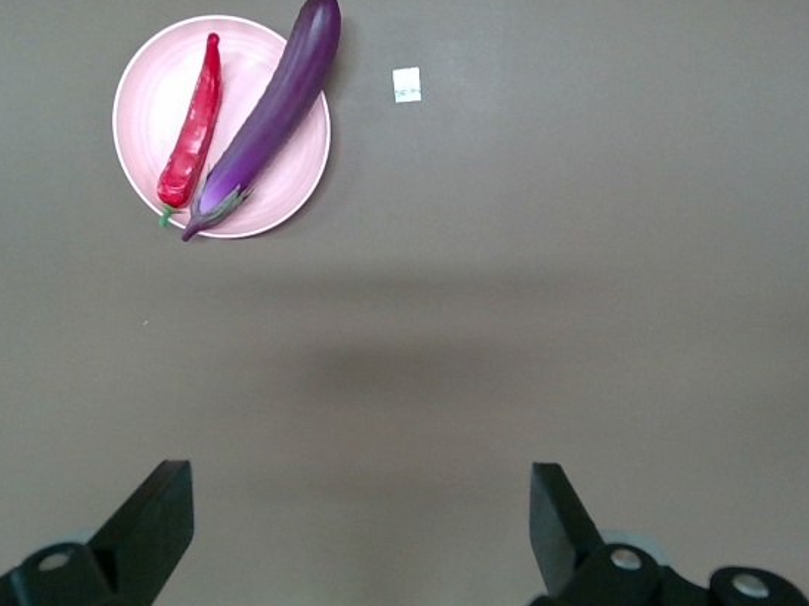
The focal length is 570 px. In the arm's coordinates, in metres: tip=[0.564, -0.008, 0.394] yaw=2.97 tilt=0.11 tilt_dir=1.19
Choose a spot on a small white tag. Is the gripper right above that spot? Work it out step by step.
Small white tag: pixel (406, 83)
Going straight down, the gripper lands at: (399, 242)
Offset right in the image ≈ 0.010 m
Offset up in the image ≈ 0.150 m
Image right, in the arm's axes = (cos(yaw), sin(yaw)) = (cos(2.97), sin(2.97)) = (-0.985, 0.171)
Image up, in the arm's axes = (-sin(yaw), cos(yaw)) = (-0.171, -0.985)
Move = offset right × image right + offset up × image up = 0.010 × (-0.985, 0.171) + 0.150 × (-0.171, -0.985) = (-0.036, -0.146) m
Goal = tip + move = (0.564, -0.008) + (-0.036, -0.146) = (0.528, -0.154) m
Distance to move = √((-0.036)² + (-0.146)²) = 0.150 m
Lined up (within 0.02 m)? 0.150 ≥ 0.02, so no
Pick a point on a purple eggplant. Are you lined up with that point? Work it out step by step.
Purple eggplant: pixel (295, 86)
Going straight down, the gripper lands at: (399, 242)
Offset right in the image ≈ -0.083 m
Offset up in the image ≈ 0.143 m
Image right, in the arm's axes = (cos(yaw), sin(yaw)) = (cos(2.97), sin(2.97)) = (-0.985, 0.171)
Image up, in the arm's axes = (-sin(yaw), cos(yaw)) = (-0.171, -0.985)
Move = offset right × image right + offset up × image up = -0.083 × (-0.985, 0.171) + 0.143 × (-0.171, -0.985) = (0.057, -0.155) m
Goal = tip + move = (0.564, -0.008) + (0.057, -0.155) = (0.621, -0.163) m
Distance to move = √(0.057² + (-0.155)²) = 0.165 m
Lined up (within 0.02 m)? 0.165 ≥ 0.02, so no
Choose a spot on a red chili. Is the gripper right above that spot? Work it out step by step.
Red chili: pixel (180, 177)
Going straight down, the gripper lands at: (399, 242)
Offset right in the image ≈ -0.195 m
Offset up in the image ≈ 0.068 m
Image right, in the arm's axes = (cos(yaw), sin(yaw)) = (cos(2.97), sin(2.97)) = (-0.985, 0.171)
Image up, in the arm's axes = (-sin(yaw), cos(yaw)) = (-0.171, -0.985)
Move = offset right × image right + offset up × image up = -0.195 × (-0.985, 0.171) + 0.068 × (-0.171, -0.985) = (0.180, -0.100) m
Goal = tip + move = (0.564, -0.008) + (0.180, -0.100) = (0.744, -0.108) m
Distance to move = √(0.180² + (-0.100)²) = 0.206 m
Lined up (within 0.02 m)? 0.206 ≥ 0.02, so no
